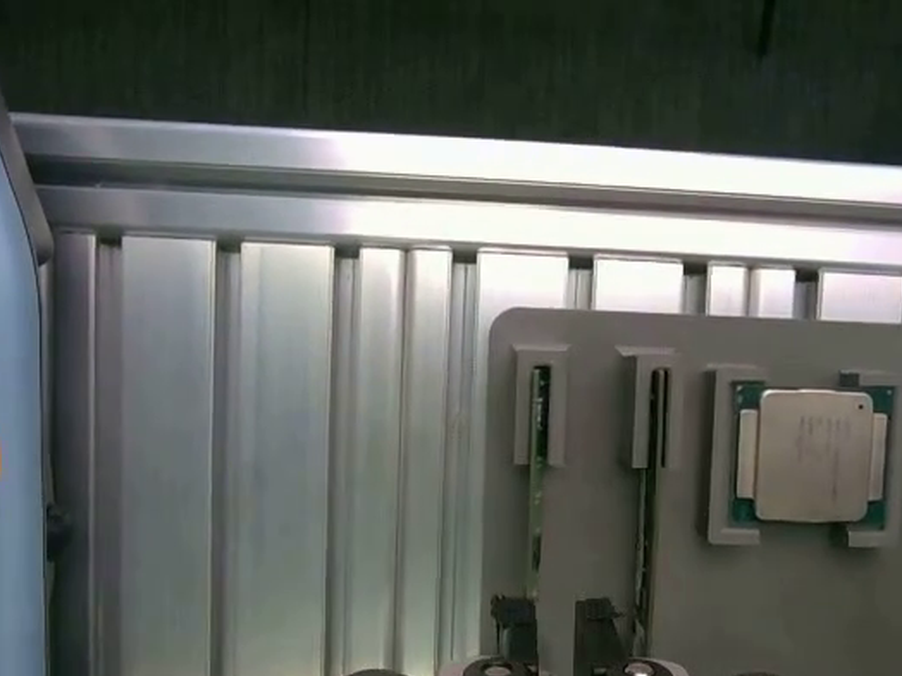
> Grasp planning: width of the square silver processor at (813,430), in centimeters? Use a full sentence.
The breadth of the square silver processor at (813,430) is about 3.8 cm.
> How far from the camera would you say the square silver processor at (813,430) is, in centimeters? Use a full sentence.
The z-distance from the camera to the square silver processor at (813,430) is 21.8 cm.
